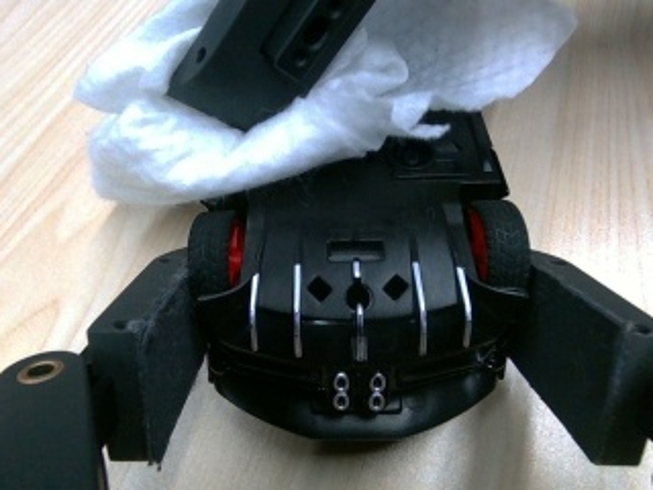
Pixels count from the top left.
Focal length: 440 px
- Compute the depth of the spot at (470, 78) in camera coordinates.
A) 378 mm
B) 149 mm
C) 93 mm
D) 237 mm
- C) 93 mm
- Compute the depth of the spot at (239, 141) in camera coordinates.
A) 30 mm
B) 90 mm
C) 52 mm
- B) 90 mm
- Compute the depth of the spot at (52, 250) in camera coordinates.
A) 144 mm
B) 232 mm
- A) 144 mm
